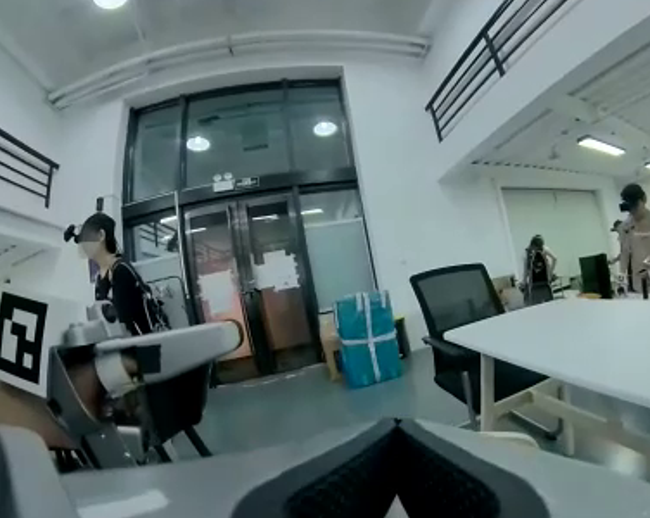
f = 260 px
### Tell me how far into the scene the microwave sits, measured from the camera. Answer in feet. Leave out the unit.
No microwave in view

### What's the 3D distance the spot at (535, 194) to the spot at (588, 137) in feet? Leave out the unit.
6.4

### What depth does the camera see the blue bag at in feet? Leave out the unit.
7.7

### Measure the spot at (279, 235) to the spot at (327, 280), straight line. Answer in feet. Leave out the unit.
3.0

